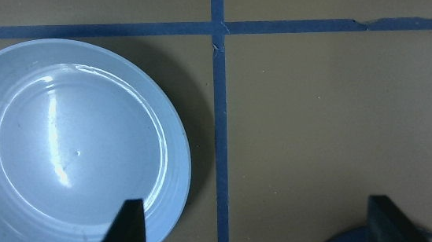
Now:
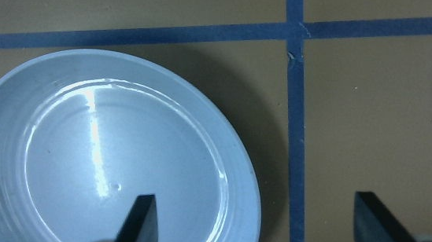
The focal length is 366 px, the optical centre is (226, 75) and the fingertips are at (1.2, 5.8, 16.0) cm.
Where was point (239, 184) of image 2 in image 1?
[176, 147]
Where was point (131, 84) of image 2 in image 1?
[90, 68]
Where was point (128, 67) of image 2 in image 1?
[88, 54]
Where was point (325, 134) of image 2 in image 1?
[242, 107]
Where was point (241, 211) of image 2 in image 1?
[178, 169]
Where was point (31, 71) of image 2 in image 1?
[6, 57]
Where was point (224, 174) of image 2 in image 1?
[164, 139]
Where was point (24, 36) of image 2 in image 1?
[0, 29]
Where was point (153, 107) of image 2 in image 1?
[108, 87]
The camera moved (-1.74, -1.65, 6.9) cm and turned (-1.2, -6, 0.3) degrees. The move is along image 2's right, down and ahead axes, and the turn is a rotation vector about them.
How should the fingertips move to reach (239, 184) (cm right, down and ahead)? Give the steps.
Same point in image 1: (176, 147)
Lens distortion: small
Corrected for the turn = (176, 147) rotated by (1.2, 6, -0.3) degrees = (215, 139)
Parallax in y = 139 − 184 = -45 px
Pixels from centre = 139 − 75 = 64 px
Depth = (focal length × move down − pixels from centre × move ahead) / parallax = (366 × (-1.65) − 64 × 6.9) / (-45) = (-603.9 − 441.6) / (-45) = -1045.5 / (-45) = 23.2 cm
Right of the camera = (x − centre x) × depth / focal length = (239 − 226) × 23.2 / 366 = 0.8 cm
Down from the camera = (y − centre y) × depth / focal length = (184 − 75) × 23.2 / 366 = 6.9 cm
Offset = (right, down, depth) − fingertips = (0.8, 6.9, 23.2) − (1.2, 5.8, 16.0) = (-0.4, 1.1, 7.2) cm
Between the fingers? no
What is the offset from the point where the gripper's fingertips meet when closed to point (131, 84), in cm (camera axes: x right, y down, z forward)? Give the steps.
Same point in image 1: (90, 68)
Lens distortion: small
Corrected for the turn = (90, 68) rotated by (1.2, 6, -0.3) degrees = (132, 61)
Parallax in y = 61 − 84 = -23 px
Pixels from centre = 61 − 75 = -14 px
Depth = (focal length × move down − pixels from centre × move ahead) / parallax = (366 × (-1.65) − (-14) × 6.9) / (-23) = (-603.9 − (-96.6)) / (-23) = -507.3 / (-23) = 22.1 cm
Right of the camera = (x − centre x) × depth / focal length = (131 − 226) × 22.1 / 366 = -5.7 cm
Down from the camera = (y − centre y) × depth / focal length = (84 − 75) × 22.1 / 366 = 0.5 cm
Offset = (right, down, depth) − fingertips = (-5.7, 0.5, 22.1) − (1.2, 5.8, 16.0) = (-6.9, -5.3, 6.1) cm
Between the fingers? no
